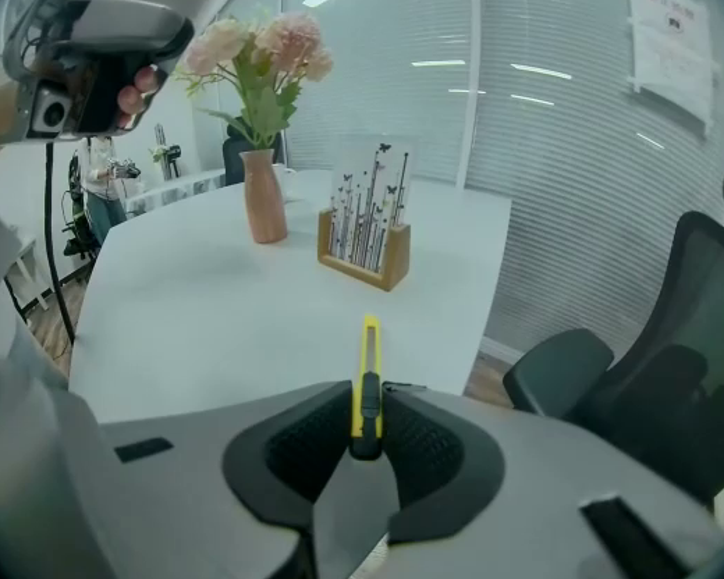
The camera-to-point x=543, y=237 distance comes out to 607mm.
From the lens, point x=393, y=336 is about 165mm away.
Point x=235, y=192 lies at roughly 663mm from the camera.
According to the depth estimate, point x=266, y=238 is 297mm from the camera.
